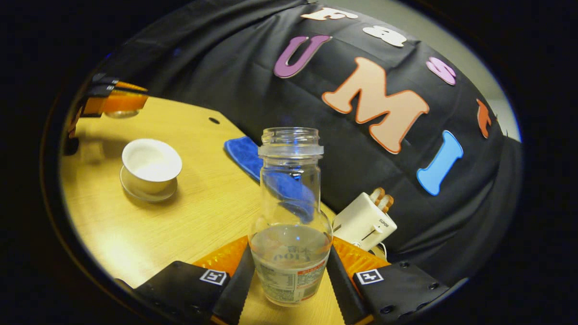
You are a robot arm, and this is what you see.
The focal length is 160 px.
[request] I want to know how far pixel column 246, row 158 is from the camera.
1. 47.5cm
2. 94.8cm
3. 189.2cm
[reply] 1
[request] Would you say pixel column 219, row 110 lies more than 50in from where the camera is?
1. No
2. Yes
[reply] 1
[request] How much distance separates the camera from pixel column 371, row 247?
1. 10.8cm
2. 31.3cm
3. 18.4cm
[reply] 2
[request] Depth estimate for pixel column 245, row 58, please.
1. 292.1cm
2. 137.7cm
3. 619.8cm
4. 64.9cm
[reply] 4
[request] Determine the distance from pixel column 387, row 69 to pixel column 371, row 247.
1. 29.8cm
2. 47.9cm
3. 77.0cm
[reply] 3
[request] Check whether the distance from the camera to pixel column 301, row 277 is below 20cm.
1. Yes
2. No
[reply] 1
